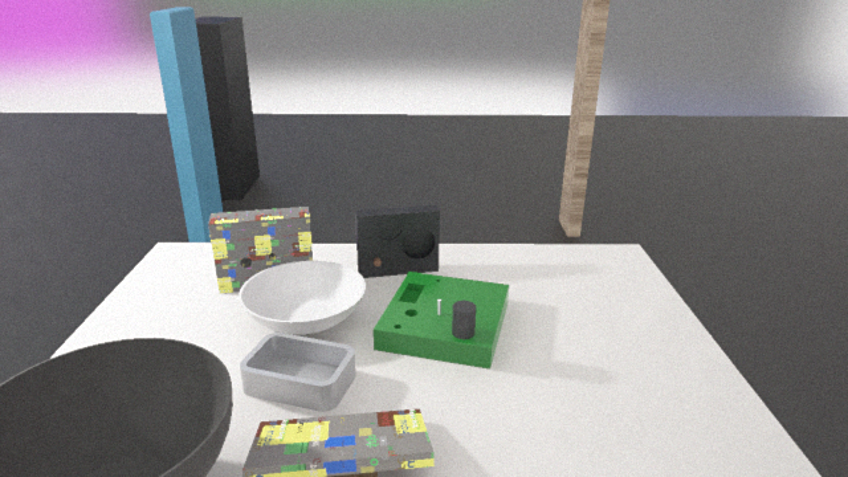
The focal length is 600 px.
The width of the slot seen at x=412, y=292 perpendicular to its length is 2 centimeters.
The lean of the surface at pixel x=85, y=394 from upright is 29 deg.
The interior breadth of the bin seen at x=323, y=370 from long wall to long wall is 6 centimeters.
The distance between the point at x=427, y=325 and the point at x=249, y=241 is 27 centimeters.
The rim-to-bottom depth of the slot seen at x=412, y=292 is 1 centimeter.
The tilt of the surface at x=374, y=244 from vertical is 0 deg.
